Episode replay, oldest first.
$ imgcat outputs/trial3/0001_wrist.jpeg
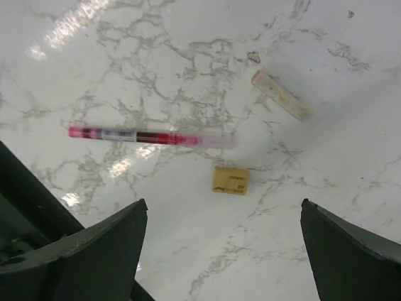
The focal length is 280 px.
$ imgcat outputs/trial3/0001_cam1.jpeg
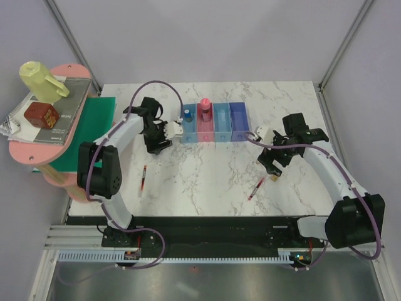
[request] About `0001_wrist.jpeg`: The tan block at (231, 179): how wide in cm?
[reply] 3.3 cm
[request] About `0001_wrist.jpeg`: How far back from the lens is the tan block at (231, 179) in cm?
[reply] 25.3 cm
